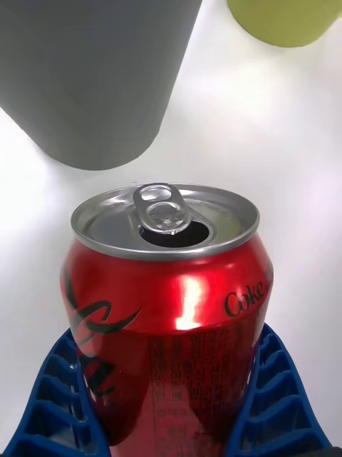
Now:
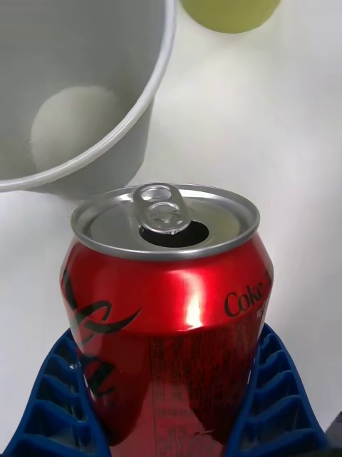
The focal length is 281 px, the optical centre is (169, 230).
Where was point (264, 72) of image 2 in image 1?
[301, 89]
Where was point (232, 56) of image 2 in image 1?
[270, 66]
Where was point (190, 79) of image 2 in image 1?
[223, 76]
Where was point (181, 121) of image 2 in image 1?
[204, 114]
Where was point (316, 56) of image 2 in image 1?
out of view
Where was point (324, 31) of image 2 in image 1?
out of view
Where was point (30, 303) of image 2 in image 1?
out of view
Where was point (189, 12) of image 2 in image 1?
[234, 14]
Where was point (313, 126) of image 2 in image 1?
out of view
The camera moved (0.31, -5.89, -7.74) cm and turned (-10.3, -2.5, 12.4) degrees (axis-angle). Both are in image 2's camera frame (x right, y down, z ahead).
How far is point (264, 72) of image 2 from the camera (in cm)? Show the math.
Match in image 1: (301, 89)
Lens distortion: small
With the camera's turn undone = (301, 89) rotated by (10.3, 2.5, -12.4) degrees = (290, -17)
Disparity in y = -17 - 72 = -89 px
Pixels from centre = -17 - 230 = -247 px
Depth = (focal length · move down - pixels from centre · move ahead) / disparity = (281 · (-5.89) - (-247) · (-7.74)) / (-89) = (-1655.09 - 1911.78) / (-89) = -3566.87 / (-89) = 40.1 cm
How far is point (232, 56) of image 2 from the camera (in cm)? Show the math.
Match in image 1: (270, 66)
Lens distortion: small
With the camera's turn undone = (270, 66) rotated by (10.3, 2.5, -12.4) degrees = (250, -37)
Disparity in y = -37 - 56 = -93 px
Pixels from centre = -37 - 230 = -267 px
Depth = (focal length · move down - pixels from centre · move ahead) / disparity = (281 · (-5.89) - (-267) · (-7.74)) / (-93) = (-1655.09 - 2066.58) / (-93) = -3721.67 / (-93) = 40.0 cm
